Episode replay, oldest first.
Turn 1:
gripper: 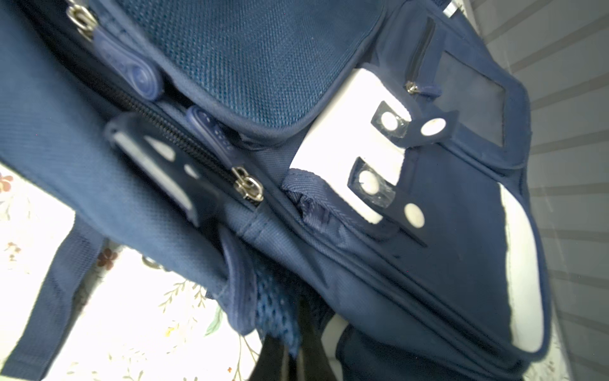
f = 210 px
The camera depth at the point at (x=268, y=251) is 3.5 inches.
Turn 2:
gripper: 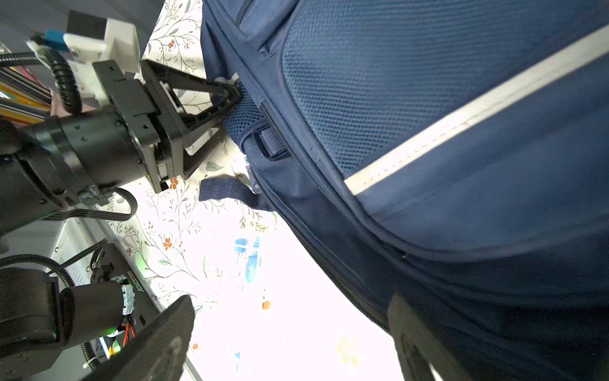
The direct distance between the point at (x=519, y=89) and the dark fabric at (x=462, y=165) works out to 1.2 inches.
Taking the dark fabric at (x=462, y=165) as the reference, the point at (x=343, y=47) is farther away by 0.8 inches.
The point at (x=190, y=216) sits 10.7 inches from the camera.
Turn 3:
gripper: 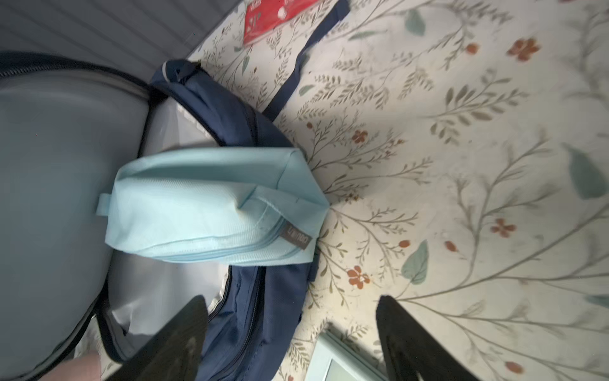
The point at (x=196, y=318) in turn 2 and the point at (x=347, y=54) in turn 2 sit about 10.8 inches from each other.
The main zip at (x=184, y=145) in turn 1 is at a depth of 3.1 inches.
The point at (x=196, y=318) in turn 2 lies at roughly 9.4 inches from the camera.
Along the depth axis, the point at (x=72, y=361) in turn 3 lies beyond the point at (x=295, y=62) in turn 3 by 5.0 inches.
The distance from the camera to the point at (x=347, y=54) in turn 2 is 4.3 inches.
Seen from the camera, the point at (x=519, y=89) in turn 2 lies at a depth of 3.1 inches.
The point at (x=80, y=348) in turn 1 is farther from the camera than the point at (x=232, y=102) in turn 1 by 2.7 inches.
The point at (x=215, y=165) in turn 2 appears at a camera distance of 10.5 inches.
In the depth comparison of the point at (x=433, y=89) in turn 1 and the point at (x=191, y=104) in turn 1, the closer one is the point at (x=191, y=104) in turn 1.
